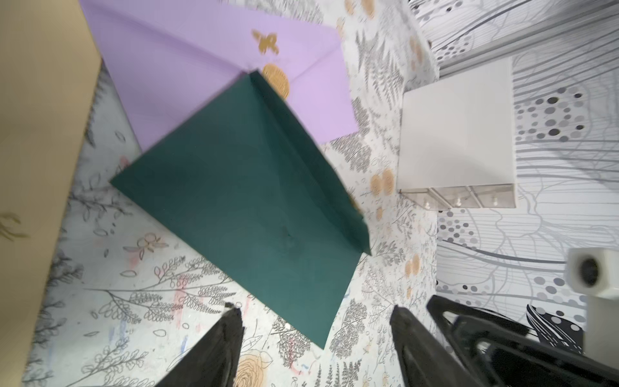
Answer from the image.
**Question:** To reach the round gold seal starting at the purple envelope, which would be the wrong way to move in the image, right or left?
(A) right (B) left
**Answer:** B

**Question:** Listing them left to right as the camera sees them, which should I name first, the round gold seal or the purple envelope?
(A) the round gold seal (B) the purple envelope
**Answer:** B

